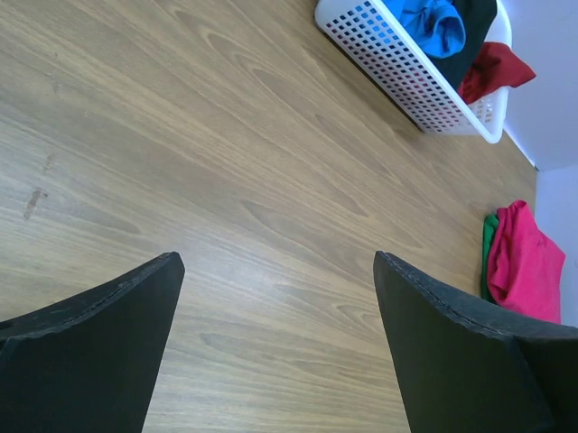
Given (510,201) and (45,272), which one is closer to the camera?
(45,272)

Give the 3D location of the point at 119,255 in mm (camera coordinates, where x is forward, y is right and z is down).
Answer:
(291, -142, 28)

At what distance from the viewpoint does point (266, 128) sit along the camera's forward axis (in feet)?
1.285

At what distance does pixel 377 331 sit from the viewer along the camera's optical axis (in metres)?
0.470

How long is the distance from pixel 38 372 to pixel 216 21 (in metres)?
0.383

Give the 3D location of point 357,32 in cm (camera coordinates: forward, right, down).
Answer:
(42.5, 8.0, -22.9)

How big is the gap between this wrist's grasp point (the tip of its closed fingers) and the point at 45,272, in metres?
0.209

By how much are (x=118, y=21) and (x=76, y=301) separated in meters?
0.306

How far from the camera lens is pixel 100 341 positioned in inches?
3.46

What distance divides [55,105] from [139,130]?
63 millimetres

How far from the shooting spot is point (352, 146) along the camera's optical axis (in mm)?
474

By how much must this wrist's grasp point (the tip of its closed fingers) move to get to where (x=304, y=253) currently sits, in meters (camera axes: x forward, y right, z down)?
(0.258, 0.021, 0.020)

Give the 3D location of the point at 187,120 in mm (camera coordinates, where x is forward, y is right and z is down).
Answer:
(337, -99, -97)

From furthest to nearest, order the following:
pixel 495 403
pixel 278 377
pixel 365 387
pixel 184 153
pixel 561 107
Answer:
pixel 561 107, pixel 365 387, pixel 278 377, pixel 184 153, pixel 495 403

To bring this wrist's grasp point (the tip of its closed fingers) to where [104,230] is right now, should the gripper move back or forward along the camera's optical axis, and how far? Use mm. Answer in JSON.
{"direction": "forward", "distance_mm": 136}

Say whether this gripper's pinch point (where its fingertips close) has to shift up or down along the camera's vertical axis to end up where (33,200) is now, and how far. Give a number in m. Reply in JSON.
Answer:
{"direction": "up", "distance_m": 0.032}

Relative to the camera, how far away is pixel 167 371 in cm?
30.5

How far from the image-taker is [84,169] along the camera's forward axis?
281 mm

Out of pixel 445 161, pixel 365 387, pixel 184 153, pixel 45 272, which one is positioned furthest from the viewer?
pixel 445 161

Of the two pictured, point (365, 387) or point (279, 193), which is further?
point (365, 387)

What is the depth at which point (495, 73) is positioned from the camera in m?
0.540

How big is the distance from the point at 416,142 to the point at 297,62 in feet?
0.815

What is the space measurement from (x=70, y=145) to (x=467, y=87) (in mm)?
550

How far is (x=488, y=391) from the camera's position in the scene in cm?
6.7

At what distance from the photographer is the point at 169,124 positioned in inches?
12.83

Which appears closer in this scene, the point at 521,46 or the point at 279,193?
the point at 279,193
